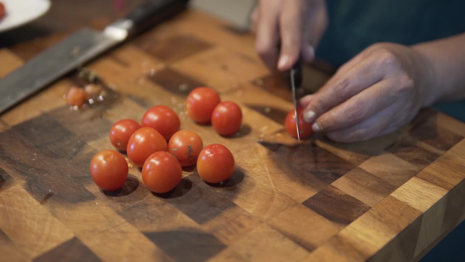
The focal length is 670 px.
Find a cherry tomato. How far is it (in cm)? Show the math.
Position in the image: (144, 145)
Edge pixels: (128, 157), (160, 134)
Apparent size = √((160 − 128)² + (157 − 134)²) = 39 px
Real size ≈ 2.6 cm
Distance from the camera = focal length × real size / apparent size = 670 × 2.6 / 39 = 44.7 cm
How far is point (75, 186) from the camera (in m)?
0.433
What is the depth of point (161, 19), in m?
0.626
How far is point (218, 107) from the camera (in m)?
0.478
